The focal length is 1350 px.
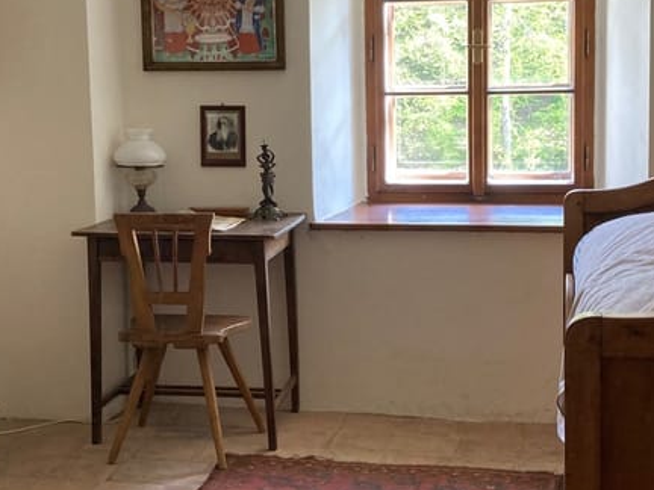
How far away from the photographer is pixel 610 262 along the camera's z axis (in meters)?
3.28

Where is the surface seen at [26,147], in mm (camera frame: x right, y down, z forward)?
(-1155, -375, 5167)

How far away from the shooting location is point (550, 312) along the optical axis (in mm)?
5131

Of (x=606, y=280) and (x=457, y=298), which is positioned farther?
(x=457, y=298)

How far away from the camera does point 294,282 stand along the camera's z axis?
17.4 feet

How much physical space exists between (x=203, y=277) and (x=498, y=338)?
128cm

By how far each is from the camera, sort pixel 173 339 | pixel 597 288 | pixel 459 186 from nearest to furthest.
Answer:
pixel 597 288 → pixel 173 339 → pixel 459 186

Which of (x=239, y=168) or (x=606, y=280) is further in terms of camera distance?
(x=239, y=168)

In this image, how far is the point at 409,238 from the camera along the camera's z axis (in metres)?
5.22

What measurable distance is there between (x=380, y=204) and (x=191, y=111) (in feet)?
3.14

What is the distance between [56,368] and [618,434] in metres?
3.25

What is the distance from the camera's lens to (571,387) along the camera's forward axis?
7.92 ft

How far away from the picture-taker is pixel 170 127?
539cm

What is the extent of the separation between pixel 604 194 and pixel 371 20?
6.33ft

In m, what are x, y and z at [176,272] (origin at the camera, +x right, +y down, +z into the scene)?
(-0.52, 0.10, 4.60)

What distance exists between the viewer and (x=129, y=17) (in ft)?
17.6

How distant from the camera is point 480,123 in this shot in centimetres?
574

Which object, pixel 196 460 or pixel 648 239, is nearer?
pixel 648 239

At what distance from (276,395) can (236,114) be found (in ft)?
3.67

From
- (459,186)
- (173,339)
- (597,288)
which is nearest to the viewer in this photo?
(597,288)

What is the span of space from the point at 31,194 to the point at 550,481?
2.24 meters

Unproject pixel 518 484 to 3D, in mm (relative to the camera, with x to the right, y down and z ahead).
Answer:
(631, 791, 4448)

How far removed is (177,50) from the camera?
533 centimetres
